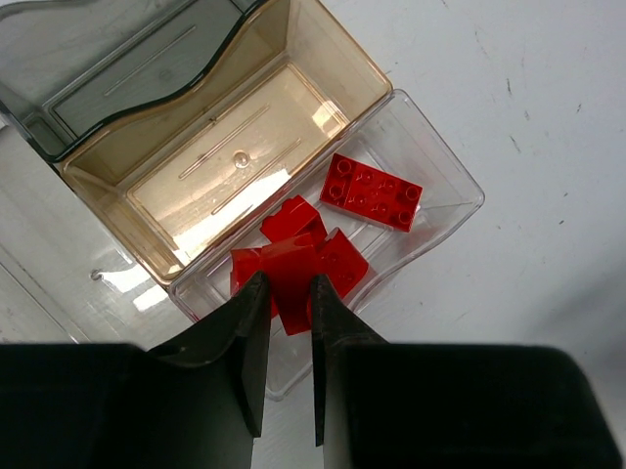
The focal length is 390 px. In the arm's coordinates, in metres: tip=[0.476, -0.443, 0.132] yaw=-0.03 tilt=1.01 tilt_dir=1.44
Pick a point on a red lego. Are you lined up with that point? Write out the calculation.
Red lego: pixel (294, 294)
Spot straight below the gripper: (291, 281)
Gap right in the image ~ 0.001 m
Gap up in the image ~ -0.006 m
Image right, in the arm's axes = (cos(yaw), sin(yaw)) = (cos(-0.03), sin(-0.03)) = (1.000, -0.030)
Image up, in the arm's axes = (-sin(yaw), cos(yaw)) = (0.030, 1.000)
Move = gap right * image right + gap up * image up = 0.001 * (1.000, -0.030) + (-0.006) * (0.030, 1.000) = (0.001, -0.006) m
New position = tip + move = (0.476, -0.443) + (0.001, -0.006) = (0.477, -0.449) m
Distance to move = sqrt(0.001**2 + (-0.006)**2) = 0.006 m
Lined up (within 0.02 m)? 0.006 < 0.02, so yes
